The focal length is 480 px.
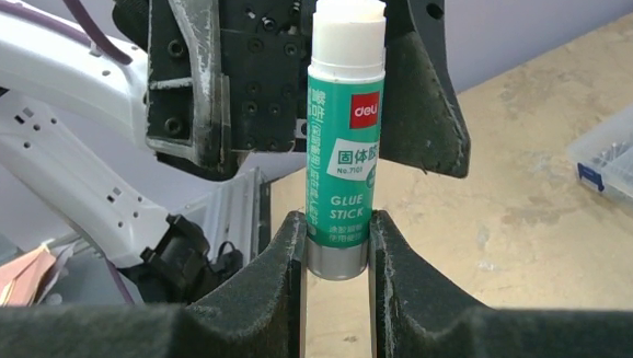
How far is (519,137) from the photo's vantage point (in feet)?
1.926

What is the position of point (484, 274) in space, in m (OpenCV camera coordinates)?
(0.169, 0.095, 0.469)

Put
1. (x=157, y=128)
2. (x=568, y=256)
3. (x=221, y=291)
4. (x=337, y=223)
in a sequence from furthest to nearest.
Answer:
(x=568, y=256)
(x=157, y=128)
(x=337, y=223)
(x=221, y=291)

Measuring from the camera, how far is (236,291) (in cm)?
9.4

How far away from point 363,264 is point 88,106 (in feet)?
0.947

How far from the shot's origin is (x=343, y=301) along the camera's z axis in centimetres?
53.3

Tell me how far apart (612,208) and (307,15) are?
40.7 centimetres

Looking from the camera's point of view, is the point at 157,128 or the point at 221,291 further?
the point at 157,128

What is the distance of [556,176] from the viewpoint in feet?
1.681

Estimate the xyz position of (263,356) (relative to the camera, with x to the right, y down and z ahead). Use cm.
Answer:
(-0.8, 2.6, 7.1)

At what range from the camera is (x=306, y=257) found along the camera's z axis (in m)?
0.135

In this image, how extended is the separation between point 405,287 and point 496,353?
56 mm

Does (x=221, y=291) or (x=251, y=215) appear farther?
(x=251, y=215)

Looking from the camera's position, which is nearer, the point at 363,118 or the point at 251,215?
the point at 363,118

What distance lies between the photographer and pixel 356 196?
125 millimetres

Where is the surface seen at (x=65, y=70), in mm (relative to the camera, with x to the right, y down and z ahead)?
(-175, -76, 339)

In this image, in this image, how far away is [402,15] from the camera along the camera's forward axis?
0.178m

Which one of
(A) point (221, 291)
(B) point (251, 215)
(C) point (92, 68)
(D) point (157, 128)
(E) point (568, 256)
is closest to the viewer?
(A) point (221, 291)

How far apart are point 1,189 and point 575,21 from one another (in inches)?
40.63

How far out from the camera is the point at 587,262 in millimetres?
423

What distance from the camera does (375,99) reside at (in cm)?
11.4

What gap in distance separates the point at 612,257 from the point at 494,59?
0.421 metres

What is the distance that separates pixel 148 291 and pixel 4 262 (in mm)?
854
